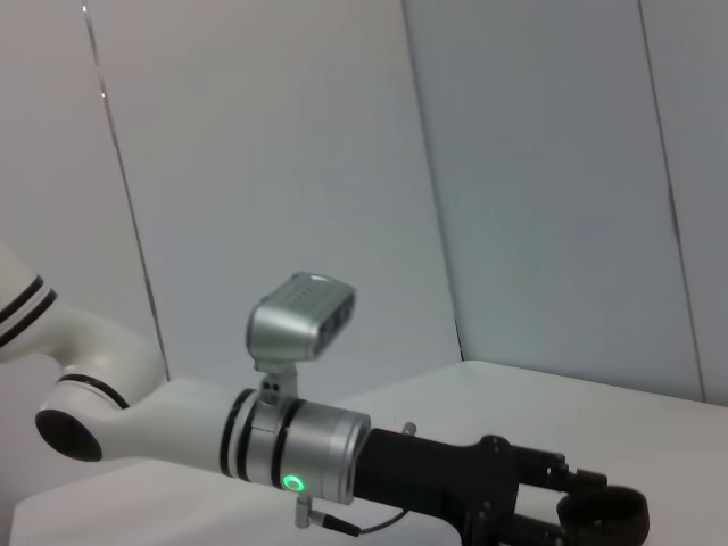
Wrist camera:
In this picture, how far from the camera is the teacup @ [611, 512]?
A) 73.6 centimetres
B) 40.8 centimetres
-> B) 40.8 centimetres
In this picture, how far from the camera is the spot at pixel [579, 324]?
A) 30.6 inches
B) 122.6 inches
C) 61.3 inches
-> A) 30.6 inches
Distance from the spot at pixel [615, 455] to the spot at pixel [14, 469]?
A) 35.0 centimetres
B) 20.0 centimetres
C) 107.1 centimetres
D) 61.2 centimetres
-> D) 61.2 centimetres
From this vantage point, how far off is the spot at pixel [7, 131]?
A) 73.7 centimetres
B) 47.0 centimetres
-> A) 73.7 centimetres
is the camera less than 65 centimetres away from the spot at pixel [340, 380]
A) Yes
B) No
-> B) No
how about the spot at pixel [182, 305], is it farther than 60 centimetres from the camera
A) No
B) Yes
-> B) Yes
